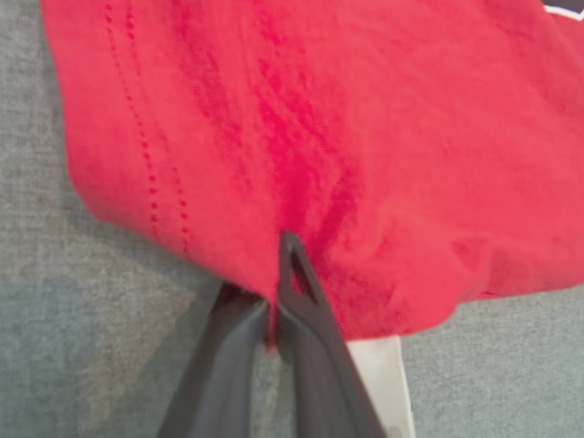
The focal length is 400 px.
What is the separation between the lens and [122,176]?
78 millimetres

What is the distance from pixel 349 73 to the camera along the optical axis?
0.111m

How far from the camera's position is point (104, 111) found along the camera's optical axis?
0.078 m

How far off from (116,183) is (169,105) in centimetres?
2.1

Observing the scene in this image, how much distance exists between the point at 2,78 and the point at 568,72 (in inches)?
7.38

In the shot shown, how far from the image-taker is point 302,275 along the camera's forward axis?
0.294ft

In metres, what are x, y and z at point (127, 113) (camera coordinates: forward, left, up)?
(0.079, 0.034, 0.022)

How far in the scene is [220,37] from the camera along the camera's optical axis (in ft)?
0.299

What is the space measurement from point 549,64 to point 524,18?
0.020m

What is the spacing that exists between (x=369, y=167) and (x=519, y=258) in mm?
68

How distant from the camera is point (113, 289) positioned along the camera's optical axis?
0.258 ft

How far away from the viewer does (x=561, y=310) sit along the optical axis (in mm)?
162

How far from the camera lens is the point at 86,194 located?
7.6 cm

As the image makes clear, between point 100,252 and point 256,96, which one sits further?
point 256,96

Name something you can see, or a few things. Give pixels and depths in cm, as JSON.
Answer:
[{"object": "garment", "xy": [385, 105], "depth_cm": 11.8}]

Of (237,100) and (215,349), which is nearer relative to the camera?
(215,349)

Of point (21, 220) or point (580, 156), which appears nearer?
point (21, 220)

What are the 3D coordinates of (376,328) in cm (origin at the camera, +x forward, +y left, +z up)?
(10.1, -2.1, -2.7)
